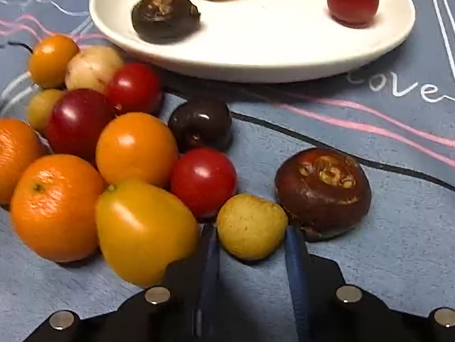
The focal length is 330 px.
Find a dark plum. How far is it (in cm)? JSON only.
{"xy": [200, 122], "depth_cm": 14.8}
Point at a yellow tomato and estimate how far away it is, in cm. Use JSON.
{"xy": [142, 229], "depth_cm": 9.9}
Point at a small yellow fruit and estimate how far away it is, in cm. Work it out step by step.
Location: (250, 225)
Edges: (240, 260), (259, 196)
Span in the image = √((259 − 240)² + (260 − 196)²) = 67 px
True span ≈ 2.5 cm
Depth = focal length × true span / span in the image = 330 × 2.5 / 67 = 12.3 cm
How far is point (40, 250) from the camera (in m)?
0.10
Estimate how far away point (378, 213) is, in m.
0.14
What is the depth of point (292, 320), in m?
0.11
